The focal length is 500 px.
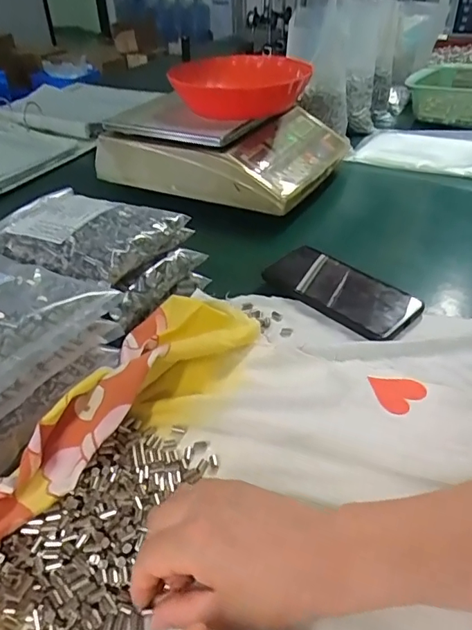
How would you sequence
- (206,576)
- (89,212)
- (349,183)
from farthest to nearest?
(349,183)
(89,212)
(206,576)

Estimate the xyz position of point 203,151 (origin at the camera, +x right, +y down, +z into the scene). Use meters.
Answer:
(-0.043, -0.217, 0.666)

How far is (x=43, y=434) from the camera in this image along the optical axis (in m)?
0.35

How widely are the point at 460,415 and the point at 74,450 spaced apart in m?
0.29

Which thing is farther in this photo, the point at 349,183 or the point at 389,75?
the point at 389,75

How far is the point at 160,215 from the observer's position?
19.70 inches

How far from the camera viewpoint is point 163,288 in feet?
1.63

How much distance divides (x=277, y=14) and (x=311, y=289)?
4.065 ft

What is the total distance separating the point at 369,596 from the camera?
252mm

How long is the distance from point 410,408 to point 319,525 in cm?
17.3

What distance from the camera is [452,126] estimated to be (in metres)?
0.93

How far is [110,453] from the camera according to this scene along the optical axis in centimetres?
37.7

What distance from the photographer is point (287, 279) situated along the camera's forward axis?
553 mm

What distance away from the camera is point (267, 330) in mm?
501

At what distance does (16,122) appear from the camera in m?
0.98

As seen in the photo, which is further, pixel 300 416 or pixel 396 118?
pixel 396 118

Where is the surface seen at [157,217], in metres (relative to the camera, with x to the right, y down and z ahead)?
(-0.078, -0.096, 0.496)

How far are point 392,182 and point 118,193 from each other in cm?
46.9

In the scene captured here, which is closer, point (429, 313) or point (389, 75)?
point (429, 313)

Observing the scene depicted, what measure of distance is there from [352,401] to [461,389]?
92 millimetres

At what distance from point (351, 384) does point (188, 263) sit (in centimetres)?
21.0

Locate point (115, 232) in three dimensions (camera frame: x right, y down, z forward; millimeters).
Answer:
(-113, -77, 468)

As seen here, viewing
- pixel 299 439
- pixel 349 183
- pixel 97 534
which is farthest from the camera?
pixel 349 183
